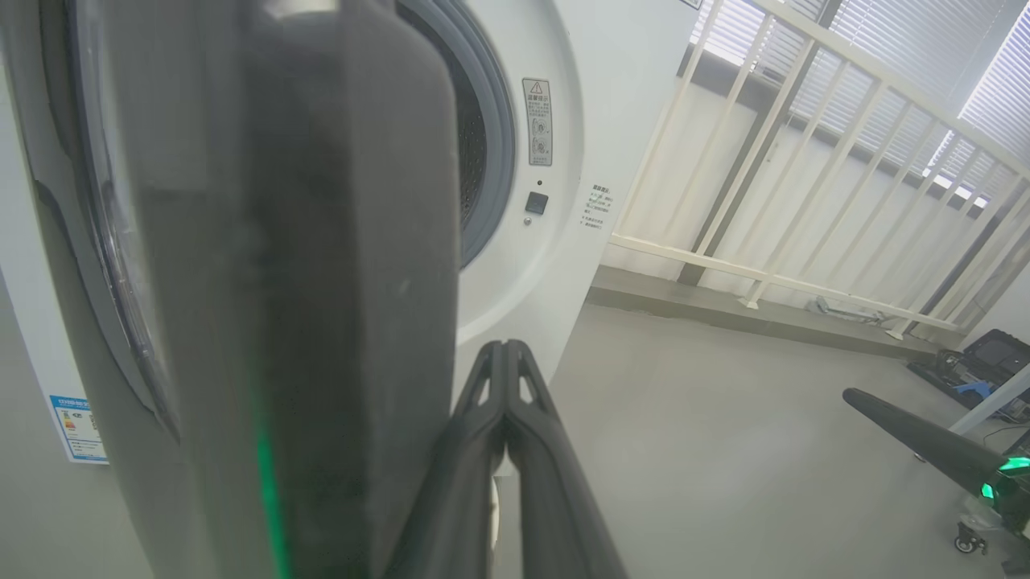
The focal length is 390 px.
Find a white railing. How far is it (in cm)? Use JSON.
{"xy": [891, 219], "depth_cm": 157.1}
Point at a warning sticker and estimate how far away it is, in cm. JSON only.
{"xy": [534, 87], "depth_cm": 37.8}
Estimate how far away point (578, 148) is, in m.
0.404
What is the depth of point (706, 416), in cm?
103.0
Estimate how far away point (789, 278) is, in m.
1.640
